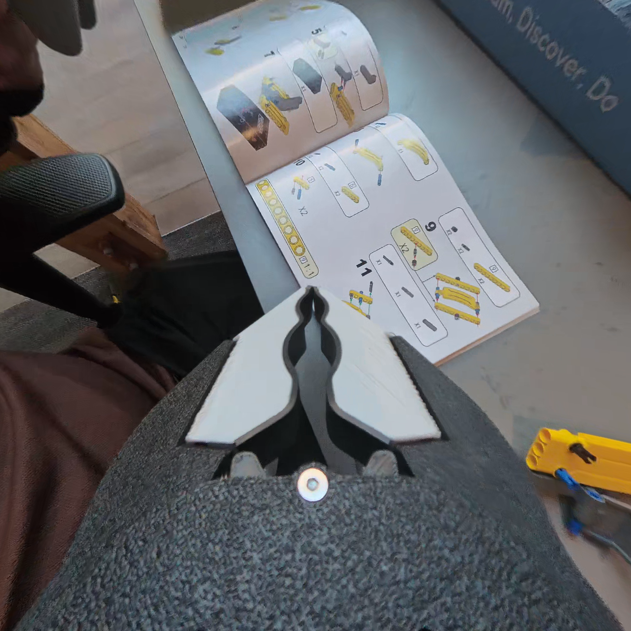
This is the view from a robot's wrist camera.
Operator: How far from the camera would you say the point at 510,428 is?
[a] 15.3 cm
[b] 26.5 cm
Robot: a
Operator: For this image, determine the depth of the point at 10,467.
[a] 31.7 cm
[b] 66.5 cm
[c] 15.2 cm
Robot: c
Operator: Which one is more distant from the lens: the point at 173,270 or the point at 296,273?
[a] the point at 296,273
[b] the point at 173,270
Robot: b
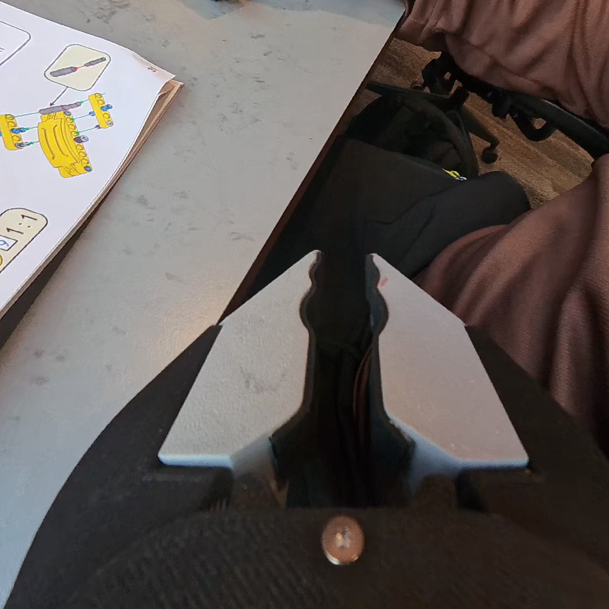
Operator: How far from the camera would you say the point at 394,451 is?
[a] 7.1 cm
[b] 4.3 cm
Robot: a
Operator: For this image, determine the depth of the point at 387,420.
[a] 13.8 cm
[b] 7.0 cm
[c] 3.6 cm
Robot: b
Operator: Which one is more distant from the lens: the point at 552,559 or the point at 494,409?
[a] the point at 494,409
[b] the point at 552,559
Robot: a
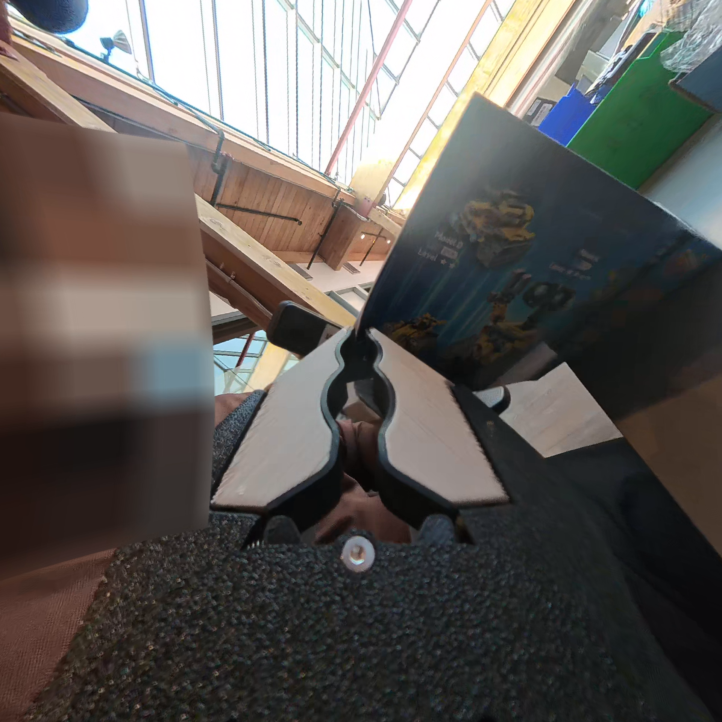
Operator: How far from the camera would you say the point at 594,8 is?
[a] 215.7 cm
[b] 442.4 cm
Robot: b
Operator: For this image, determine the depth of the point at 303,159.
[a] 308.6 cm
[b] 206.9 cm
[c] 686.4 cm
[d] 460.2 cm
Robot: d
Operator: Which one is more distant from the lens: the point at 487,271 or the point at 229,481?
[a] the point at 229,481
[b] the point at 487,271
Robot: b
